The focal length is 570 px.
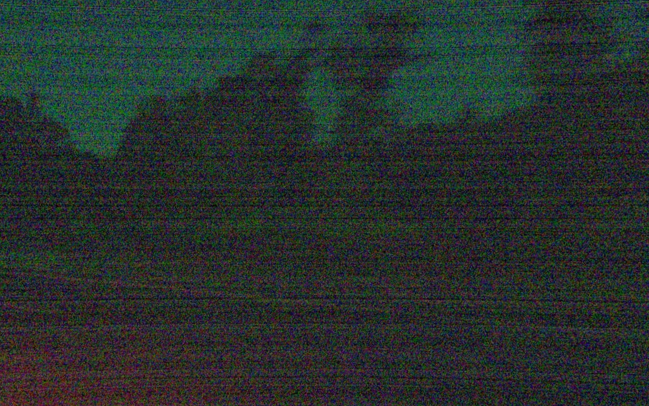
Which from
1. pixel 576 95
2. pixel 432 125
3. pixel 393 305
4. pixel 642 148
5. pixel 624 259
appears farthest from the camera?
pixel 432 125

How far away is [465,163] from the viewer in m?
45.3

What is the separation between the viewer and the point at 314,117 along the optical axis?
252 ft

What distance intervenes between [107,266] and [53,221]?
5284 cm

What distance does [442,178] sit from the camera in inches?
1780

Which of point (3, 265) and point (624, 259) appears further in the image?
point (3, 265)

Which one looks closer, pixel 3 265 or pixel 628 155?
pixel 3 265

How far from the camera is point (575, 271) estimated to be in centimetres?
916

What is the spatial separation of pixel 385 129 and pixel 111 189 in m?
37.6

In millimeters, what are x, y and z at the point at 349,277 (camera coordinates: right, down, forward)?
(506, 1481, 11671)

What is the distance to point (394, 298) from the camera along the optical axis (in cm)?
1090

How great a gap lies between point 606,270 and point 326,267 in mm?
5356

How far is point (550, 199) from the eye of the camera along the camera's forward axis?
33.3m

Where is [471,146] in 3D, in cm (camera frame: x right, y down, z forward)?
(1130, -419, 4508)

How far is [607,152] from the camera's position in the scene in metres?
40.4

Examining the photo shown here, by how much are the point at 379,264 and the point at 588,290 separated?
3.76 meters

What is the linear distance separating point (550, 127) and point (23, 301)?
41.3 m

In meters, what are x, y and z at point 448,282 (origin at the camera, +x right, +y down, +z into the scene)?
(2.21, 1.38, 10.41)

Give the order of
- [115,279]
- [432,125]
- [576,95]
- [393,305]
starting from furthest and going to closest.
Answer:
[432,125] → [576,95] → [115,279] → [393,305]

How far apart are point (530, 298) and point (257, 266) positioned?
20.6ft

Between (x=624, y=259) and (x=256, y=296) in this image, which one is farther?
(x=256, y=296)

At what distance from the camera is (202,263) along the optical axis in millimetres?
14578

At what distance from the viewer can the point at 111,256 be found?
56.7ft
